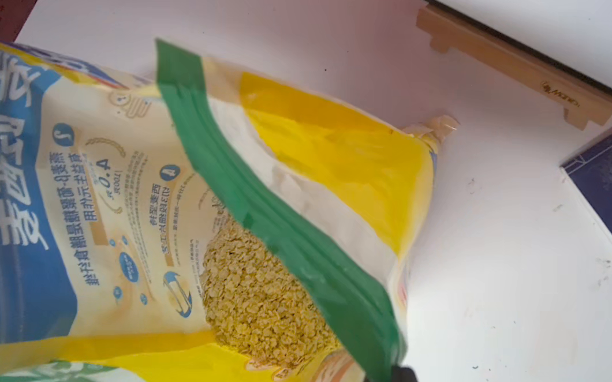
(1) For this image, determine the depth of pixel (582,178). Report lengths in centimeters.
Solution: 31 cm or so.
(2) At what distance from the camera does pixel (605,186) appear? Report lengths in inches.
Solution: Depth: 12 in.
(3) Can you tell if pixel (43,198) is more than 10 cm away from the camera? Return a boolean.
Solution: True
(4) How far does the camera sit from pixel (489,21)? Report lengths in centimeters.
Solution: Somewhere near 32 cm.
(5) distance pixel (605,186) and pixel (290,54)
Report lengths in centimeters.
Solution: Roughly 35 cm.
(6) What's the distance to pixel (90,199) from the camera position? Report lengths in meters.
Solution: 0.24 m.
